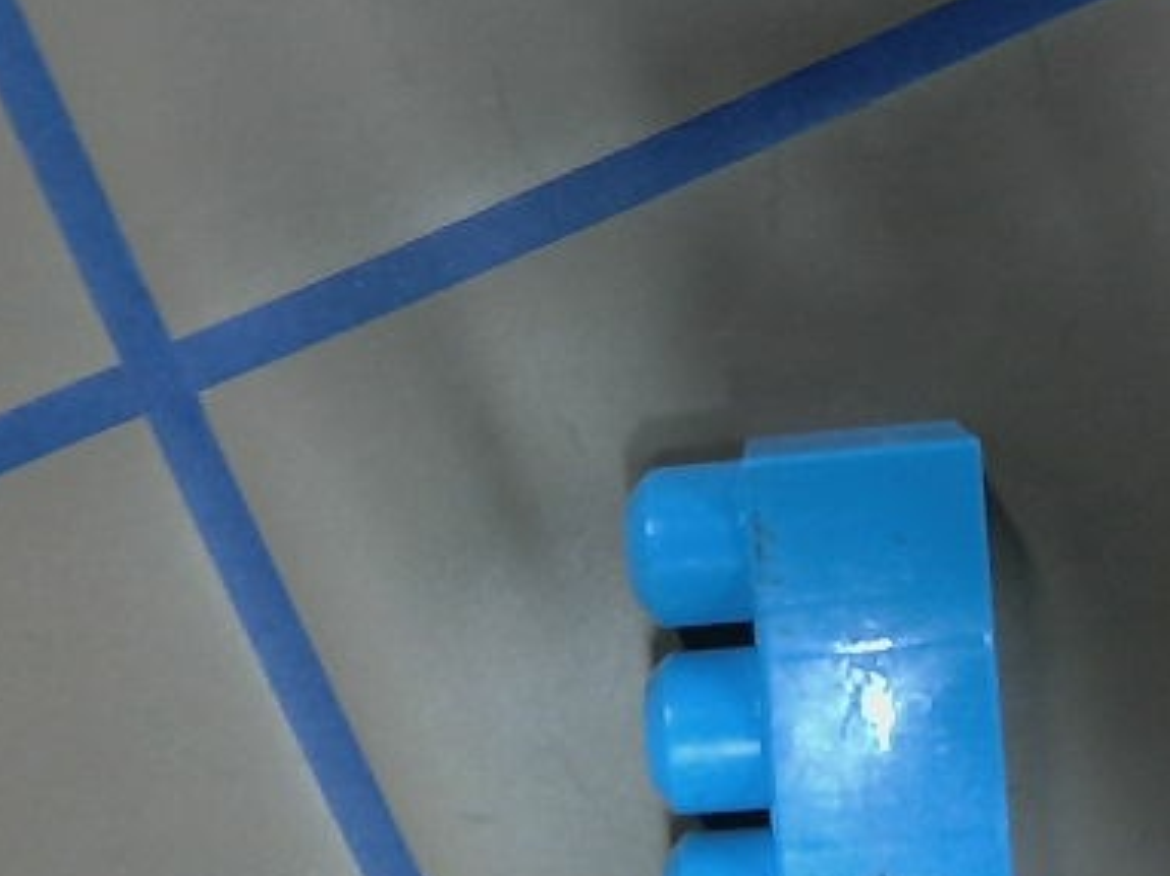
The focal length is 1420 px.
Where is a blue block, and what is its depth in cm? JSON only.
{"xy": [844, 727], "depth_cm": 22.1}
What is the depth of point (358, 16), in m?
0.241
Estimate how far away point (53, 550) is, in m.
0.249
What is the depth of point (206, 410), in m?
0.247
